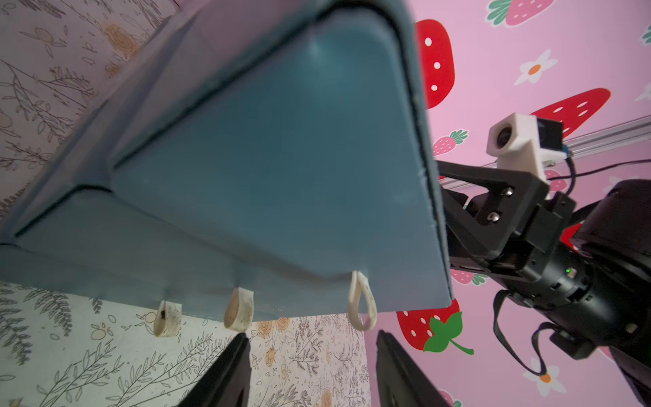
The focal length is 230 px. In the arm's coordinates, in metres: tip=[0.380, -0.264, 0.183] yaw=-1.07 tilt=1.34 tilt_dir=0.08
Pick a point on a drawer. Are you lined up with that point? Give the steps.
Drawer: at (264, 158)
Going straight down, the gripper lands at: (114, 360)
Gap right in the image ~ -0.068 m (measured parallel to the ground, though from here the point appears right of the landing spot)
Gap up in the image ~ 0.025 m
Image right, in the arm's axes = (cos(yaw), sin(yaw)) = (cos(-1.07), sin(-1.07)) = (0.480, -0.877)
Image up, in the arm's axes = (-sin(yaw), cos(yaw)) = (0.877, 0.480)
Move = gap right * image right + gap up * image up = -0.068 * (0.480, -0.877) + 0.025 * (0.877, 0.480) = (-0.011, 0.072) m
Target = tip + move = (0.380, -0.264) + (-0.011, 0.072) = (0.369, -0.192) m
Length of the move = sqrt((-0.011)**2 + 0.072**2) = 0.073 m
Lined up (within 0.02 m)? 0.073 >= 0.02, so no
